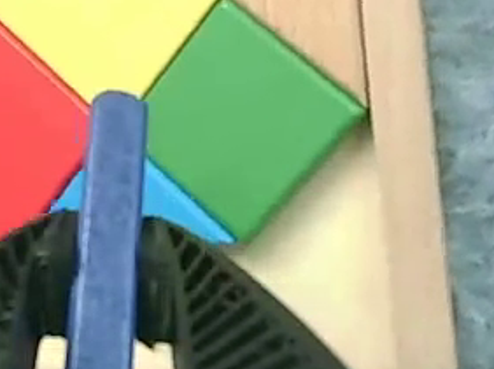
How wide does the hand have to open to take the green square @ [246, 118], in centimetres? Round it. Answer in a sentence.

Side to side, the width of the green square @ [246, 118] is about 3 cm.

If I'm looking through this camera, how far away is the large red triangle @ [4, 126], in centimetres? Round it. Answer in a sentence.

The z-distance from the camera to the large red triangle @ [4, 126] is 17 cm.

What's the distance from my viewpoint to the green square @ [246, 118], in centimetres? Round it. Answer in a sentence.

The camera is separated from the green square @ [246, 118] by 15 cm.

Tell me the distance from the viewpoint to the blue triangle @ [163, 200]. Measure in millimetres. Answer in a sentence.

From the viewpoint of this photo, the blue triangle @ [163, 200] is 159 mm away.

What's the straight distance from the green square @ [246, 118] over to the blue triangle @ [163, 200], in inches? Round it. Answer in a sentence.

Between the green square @ [246, 118] and the blue triangle @ [163, 200], the distance is 1 in.

